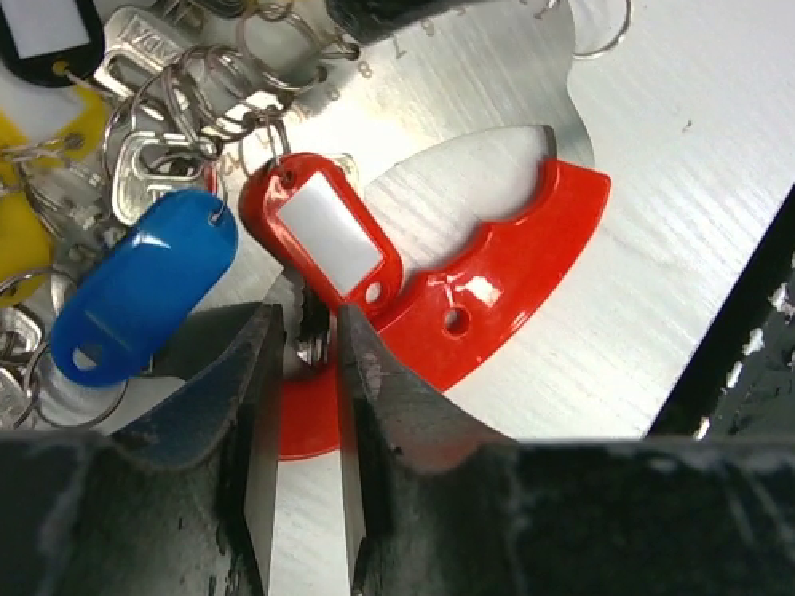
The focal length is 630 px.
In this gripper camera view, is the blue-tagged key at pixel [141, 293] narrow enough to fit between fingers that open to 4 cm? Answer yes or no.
Yes.

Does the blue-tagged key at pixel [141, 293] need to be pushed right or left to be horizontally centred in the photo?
Right.

